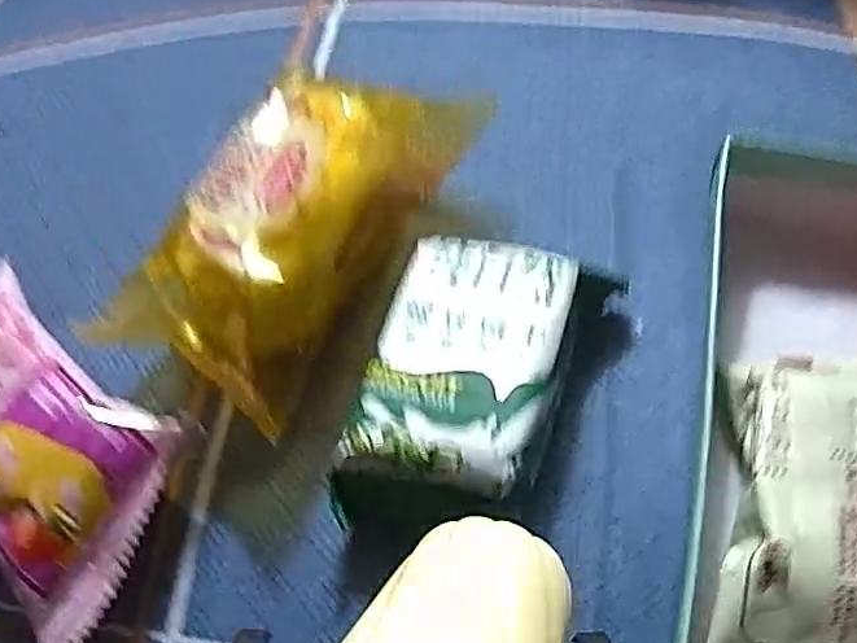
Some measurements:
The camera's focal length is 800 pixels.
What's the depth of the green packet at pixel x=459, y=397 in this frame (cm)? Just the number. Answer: 17.5
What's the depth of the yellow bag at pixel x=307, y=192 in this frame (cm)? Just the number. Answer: 18.7
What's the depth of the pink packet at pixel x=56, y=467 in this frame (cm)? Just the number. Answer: 17.6
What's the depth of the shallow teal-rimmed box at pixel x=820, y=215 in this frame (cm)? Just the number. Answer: 19.4
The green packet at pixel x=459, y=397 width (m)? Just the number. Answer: 0.043
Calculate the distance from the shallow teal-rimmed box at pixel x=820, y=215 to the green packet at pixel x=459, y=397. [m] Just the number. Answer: 0.117
